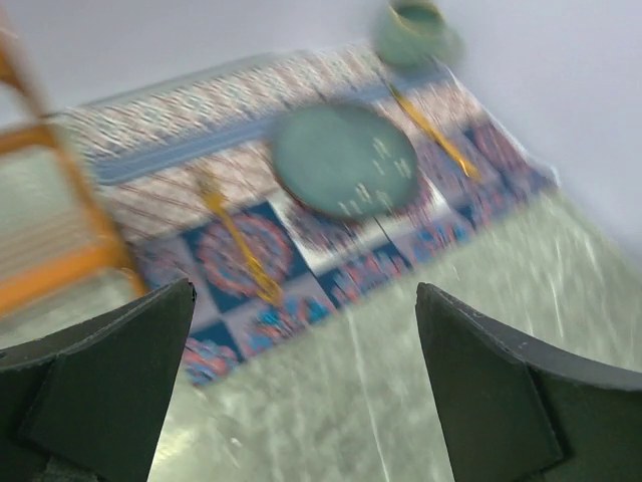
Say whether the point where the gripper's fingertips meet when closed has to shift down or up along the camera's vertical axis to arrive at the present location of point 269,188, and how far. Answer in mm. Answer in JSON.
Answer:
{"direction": "up", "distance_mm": 90}

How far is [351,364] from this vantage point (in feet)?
1.408

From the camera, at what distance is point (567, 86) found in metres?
0.588

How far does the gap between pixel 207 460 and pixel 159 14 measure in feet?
1.704

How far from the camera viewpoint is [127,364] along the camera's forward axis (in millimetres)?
99

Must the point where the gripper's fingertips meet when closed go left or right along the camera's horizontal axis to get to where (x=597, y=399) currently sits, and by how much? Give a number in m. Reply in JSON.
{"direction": "right", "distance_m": 0.044}

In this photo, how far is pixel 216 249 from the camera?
46.1cm

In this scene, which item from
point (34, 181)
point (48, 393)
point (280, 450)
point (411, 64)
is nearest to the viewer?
point (48, 393)

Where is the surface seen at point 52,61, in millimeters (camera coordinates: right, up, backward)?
(-321, 219, -467)

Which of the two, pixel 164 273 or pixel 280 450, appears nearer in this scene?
pixel 280 450

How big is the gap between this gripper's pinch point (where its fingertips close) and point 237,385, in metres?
0.289

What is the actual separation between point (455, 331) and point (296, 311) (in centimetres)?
34.3

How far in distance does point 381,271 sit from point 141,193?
30.9 cm

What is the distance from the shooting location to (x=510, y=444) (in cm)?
7.6

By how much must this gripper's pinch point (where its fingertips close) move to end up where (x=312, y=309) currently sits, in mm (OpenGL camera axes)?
(-2, -57, -294)

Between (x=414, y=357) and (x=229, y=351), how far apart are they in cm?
20.6

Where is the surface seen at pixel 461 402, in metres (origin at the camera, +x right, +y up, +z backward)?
(0.037, -0.041, -0.101)

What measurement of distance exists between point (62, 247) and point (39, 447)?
0.430 meters

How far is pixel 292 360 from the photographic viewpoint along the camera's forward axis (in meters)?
0.419

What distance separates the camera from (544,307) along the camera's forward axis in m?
0.509

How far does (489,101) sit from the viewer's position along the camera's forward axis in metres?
0.704

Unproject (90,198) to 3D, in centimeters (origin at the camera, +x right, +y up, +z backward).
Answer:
(-16.4, 3.2, -27.9)

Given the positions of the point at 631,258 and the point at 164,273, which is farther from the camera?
the point at 631,258

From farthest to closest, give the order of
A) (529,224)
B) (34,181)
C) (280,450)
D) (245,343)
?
(529,224) > (34,181) > (245,343) > (280,450)

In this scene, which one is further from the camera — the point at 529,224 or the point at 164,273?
the point at 529,224

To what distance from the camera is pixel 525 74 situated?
24.87 inches

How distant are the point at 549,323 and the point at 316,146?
1.269 ft
